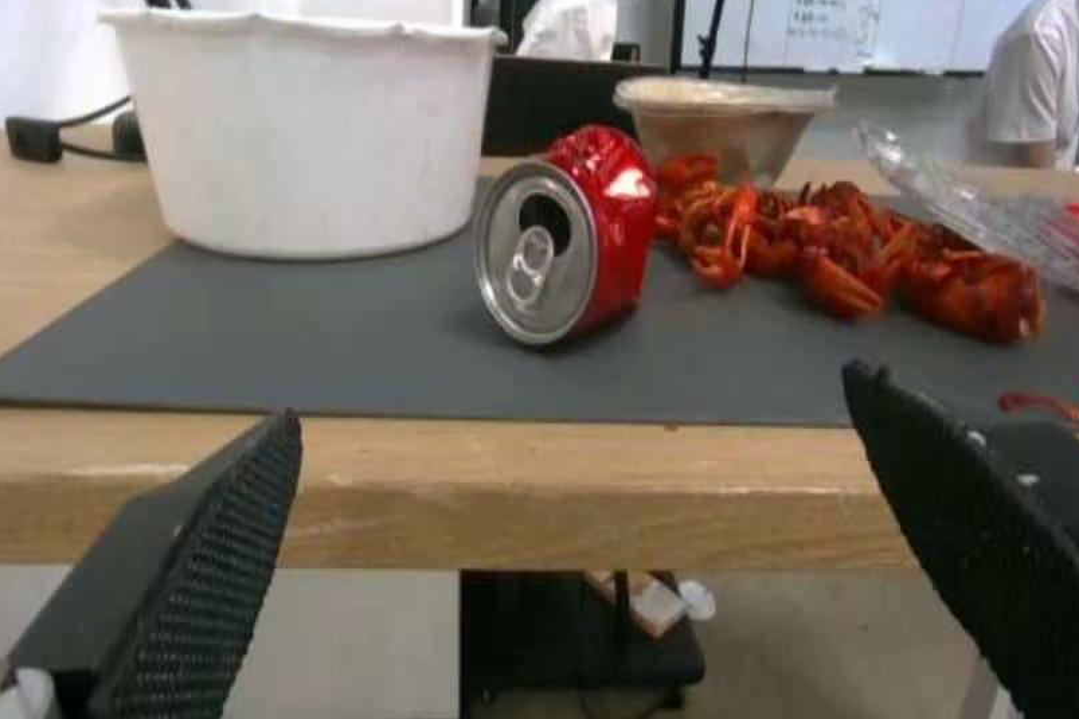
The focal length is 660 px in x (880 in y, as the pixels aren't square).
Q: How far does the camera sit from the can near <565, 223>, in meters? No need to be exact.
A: 0.25m, roughly.
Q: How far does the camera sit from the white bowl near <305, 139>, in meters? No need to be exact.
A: 0.32m, roughly.
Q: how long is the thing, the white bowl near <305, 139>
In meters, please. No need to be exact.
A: Around 0.18m long.
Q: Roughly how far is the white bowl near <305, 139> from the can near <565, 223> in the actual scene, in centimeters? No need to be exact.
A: The distance is about 14cm.
